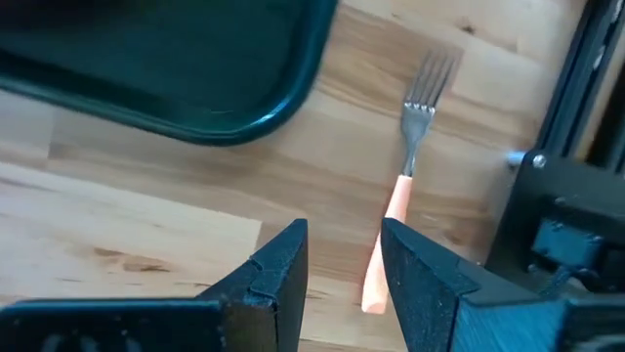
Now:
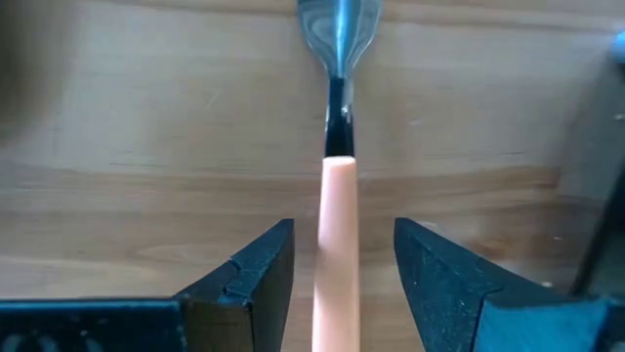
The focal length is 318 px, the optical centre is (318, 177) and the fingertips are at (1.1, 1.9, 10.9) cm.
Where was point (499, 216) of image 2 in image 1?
[461, 221]
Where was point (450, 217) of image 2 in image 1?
[441, 217]
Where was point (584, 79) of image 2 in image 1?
[496, 168]
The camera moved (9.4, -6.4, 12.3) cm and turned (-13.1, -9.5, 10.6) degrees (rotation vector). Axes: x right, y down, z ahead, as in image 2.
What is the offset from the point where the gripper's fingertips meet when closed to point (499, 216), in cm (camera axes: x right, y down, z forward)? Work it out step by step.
Match in image 1: (461, 221)
Lens distortion: small
Corrected for the turn = (461, 221) rotated by (13.1, 9.5, -10.6) degrees = (530, 114)
Parallax in y = 114 − 216 = -102 px
Pixels from centre = 114 − 177 = -63 px
Depth = (focal length × move down − pixels from centre × move ahead) ÷ parallax = (318 × (-6.4) − (-63) × 12.3) ÷ (-102) = (-2035.2 − (-774.9)) ÷ (-102) = -1260.3 ÷ (-102) = 12.4 cm
Right of the camera = (x − centre x) × depth ÷ focal length = (499 − 318) × 12.4 ÷ 318 = 7.1 cm
Down from the camera = (y − centre y) × depth ÷ focal length = (216 − 177) × 12.4 ÷ 318 = 1.5 cm
From the fingertips = (right, down, depth) − fingertips = (7.1, 1.5, 12.4) − (1.1, 1.9, 10.9) = (6.0, -0.4, 1.5) cm
Between the fingers? no
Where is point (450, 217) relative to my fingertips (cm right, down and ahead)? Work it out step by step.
Match in image 1: (441, 217)
Lens distortion: small
Corrected for the turn = (441, 217) rotated by (13.1, 9.5, -10.6) degrees = (506, 114)
Parallax in y = 114 − 217 = -103 px
Pixels from centre = 114 − 177 = -63 px
Depth = (focal length × move down − pixels from centre × move ahead) ÷ parallax = (318 × (-6.4) − (-63) × 12.3) ÷ (-103) = (-2035.2 − (-774.9)) ÷ (-103) = -1260.3 ÷ (-103) = 12.2 cm
Right of the camera = (x − centre x) × depth ÷ focal length = (450 − 318) × 12.2 ÷ 318 = 5.1 cm
Down from the camera = (y − centre y) × depth ÷ focal length = (217 − 177) × 12.2 ÷ 318 = 1.5 cm
From the fingertips = (right, down, depth) − fingertips = (5.1, 1.5, 12.2) − (1.1, 1.9, 10.9) = (4.0, -0.4, 1.3) cm
Between the fingers? maybe
